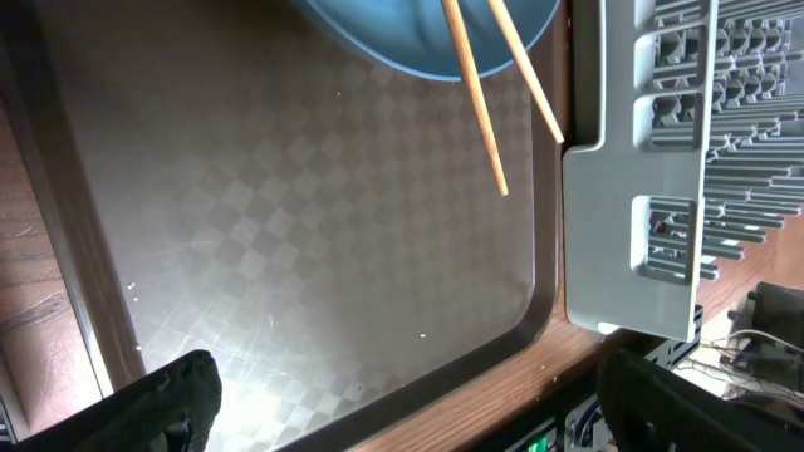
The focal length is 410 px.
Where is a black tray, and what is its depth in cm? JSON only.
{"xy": [289, 234], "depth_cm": 21.3}
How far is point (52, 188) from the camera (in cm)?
15.5
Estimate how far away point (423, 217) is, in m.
0.261
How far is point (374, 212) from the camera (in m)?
0.241
